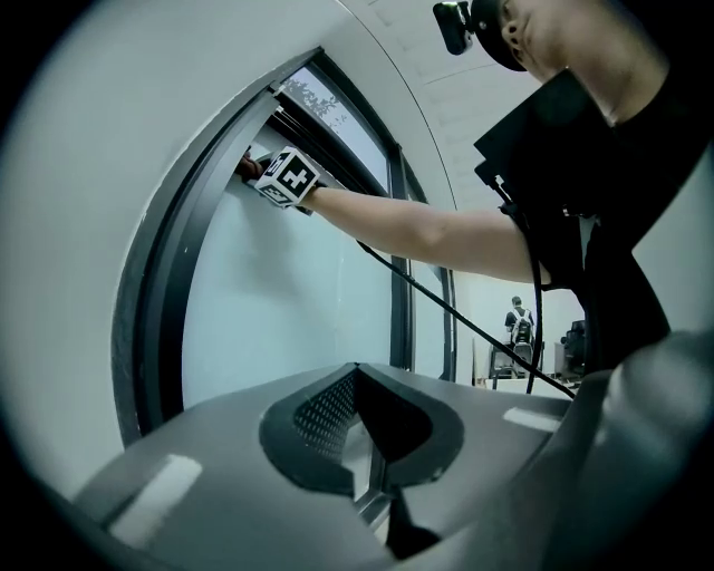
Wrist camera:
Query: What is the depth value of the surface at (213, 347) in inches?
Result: 10.1 inches.
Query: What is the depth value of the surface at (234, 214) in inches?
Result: 12.3 inches.
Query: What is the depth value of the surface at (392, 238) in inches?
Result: 10.8 inches.
